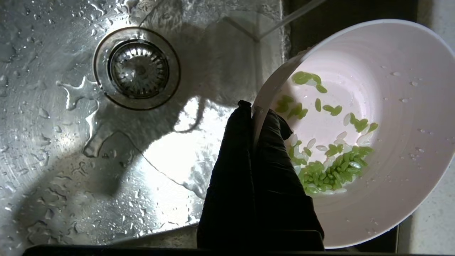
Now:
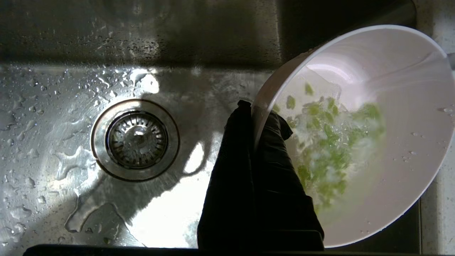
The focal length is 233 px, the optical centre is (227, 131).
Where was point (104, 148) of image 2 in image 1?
[108, 79]
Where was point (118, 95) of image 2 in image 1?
[114, 23]
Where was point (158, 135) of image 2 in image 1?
[158, 65]
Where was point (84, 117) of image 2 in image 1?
[84, 47]
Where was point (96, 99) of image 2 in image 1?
[93, 28]
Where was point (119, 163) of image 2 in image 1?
[124, 93]
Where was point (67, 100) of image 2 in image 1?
[64, 30]
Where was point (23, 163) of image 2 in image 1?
[33, 95]
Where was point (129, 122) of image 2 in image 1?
[129, 52]
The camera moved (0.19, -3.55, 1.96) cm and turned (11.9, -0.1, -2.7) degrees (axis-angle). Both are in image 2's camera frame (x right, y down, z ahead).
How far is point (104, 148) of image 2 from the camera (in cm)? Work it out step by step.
Match in image 1: (108, 79)
Lens distortion: small
With the camera's turn undone = (108, 79) rotated by (-11.9, 0.1, 2.7) degrees = (113, 123)
Disparity in y = 123 - 148 = -25 px
Pixels from centre = 123 - 131 = -8 px
Depth = (focal length · move down - pixels from centre · move ahead) / disparity = (233 · (-3.55) - (-8) · 1.96) / (-25) = (-827.15 - (-15.68)) / (-25) = -811.47 / (-25) = 32.5 cm
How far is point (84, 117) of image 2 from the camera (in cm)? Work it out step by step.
Match in image 1: (84, 47)
Lens distortion: small
With the camera's turn undone = (84, 47) rotated by (-11.9, 0.1, 2.7) degrees = (95, 92)
Disparity in y = 92 - 117 = -25 px
Pixels from centre = 92 - 131 = -39 px
Depth = (focal length · move down - pixels from centre · move ahead) / disparity = (233 · (-3.55) - (-39) · 1.96) / (-25) = (-827.15 - (-76.44)) / (-25) = -750.71 / (-25) = 30.0 cm
